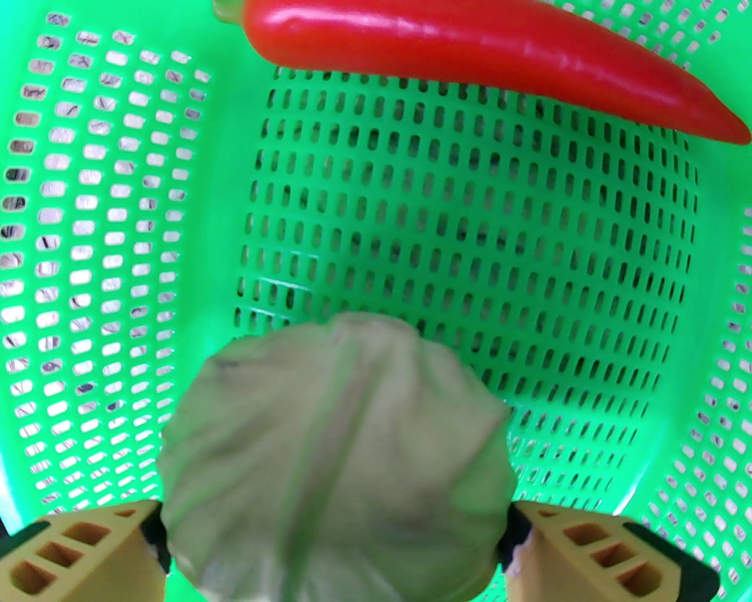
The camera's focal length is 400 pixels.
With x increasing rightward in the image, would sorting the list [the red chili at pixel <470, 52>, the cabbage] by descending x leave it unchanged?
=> yes
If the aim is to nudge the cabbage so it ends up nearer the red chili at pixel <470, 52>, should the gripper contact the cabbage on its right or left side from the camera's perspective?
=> left
